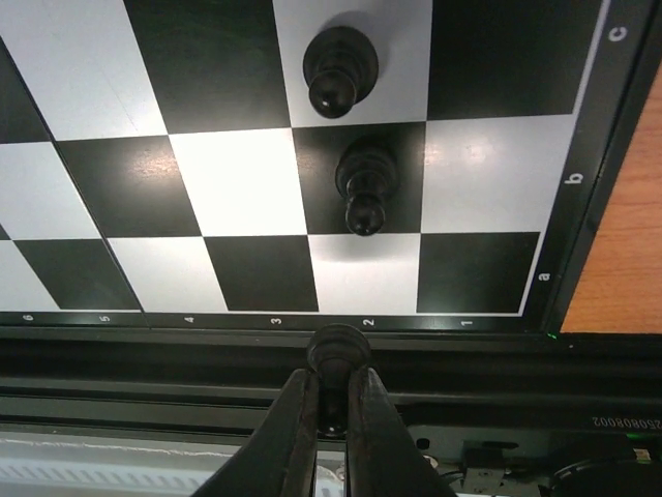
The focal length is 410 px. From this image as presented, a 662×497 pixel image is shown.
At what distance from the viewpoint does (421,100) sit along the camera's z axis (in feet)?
0.29

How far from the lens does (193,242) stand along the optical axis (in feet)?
0.40

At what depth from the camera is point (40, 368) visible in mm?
213

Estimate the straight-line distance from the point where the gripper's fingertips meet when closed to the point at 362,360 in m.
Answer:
0.009

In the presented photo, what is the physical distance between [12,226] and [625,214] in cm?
18.8

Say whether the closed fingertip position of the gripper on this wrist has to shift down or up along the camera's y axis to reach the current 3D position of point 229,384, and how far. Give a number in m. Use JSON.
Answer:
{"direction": "down", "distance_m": 0.033}

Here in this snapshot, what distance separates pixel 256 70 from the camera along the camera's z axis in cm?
8.9

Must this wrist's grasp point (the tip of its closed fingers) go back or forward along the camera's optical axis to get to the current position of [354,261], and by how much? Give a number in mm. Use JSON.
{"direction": "forward", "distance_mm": 25}

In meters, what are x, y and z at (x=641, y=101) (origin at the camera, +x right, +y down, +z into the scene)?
(0.067, -0.032, 0.087)

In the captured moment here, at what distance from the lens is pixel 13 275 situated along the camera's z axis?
0.455 feet

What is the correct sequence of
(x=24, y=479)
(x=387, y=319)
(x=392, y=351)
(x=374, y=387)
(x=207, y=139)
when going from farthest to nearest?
(x=24, y=479)
(x=392, y=351)
(x=387, y=319)
(x=207, y=139)
(x=374, y=387)

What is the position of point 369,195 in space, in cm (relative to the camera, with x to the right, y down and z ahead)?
(0.8, -1.1, 8.6)

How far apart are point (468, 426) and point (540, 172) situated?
0.13 meters

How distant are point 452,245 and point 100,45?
9.9cm

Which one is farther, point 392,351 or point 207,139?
point 392,351

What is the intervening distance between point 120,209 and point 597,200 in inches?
5.09

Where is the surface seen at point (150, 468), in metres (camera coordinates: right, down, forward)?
(-0.117, 0.143, 0.259)

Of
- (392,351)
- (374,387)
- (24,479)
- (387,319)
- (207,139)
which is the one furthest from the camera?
(24,479)

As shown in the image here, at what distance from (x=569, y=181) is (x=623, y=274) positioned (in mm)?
59

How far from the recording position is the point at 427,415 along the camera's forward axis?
0.19 meters

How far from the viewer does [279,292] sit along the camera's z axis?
0.13 metres

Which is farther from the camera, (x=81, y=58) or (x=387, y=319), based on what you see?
(x=387, y=319)

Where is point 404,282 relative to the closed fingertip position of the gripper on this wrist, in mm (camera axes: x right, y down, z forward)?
(21, -23, 28)

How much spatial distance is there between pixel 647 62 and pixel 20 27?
0.13 m

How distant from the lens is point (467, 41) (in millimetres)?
82

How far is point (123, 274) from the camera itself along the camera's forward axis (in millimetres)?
133

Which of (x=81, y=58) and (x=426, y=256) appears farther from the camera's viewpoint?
(x=426, y=256)
